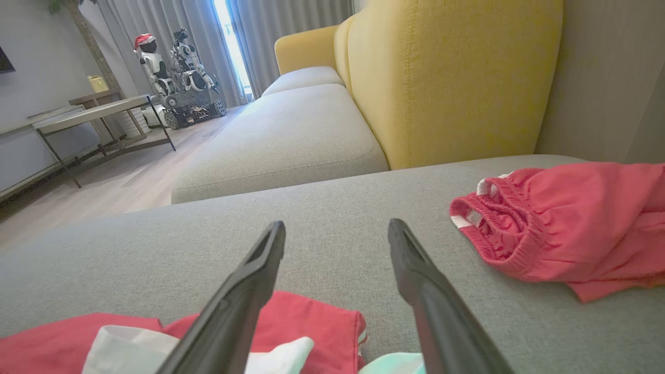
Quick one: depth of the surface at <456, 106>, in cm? 49.0cm
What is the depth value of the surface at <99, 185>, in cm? 178.4cm
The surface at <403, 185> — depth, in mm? 374mm
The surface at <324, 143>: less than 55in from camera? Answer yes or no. Yes
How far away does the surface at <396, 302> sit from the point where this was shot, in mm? 213mm
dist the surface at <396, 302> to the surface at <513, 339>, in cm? 8.4cm
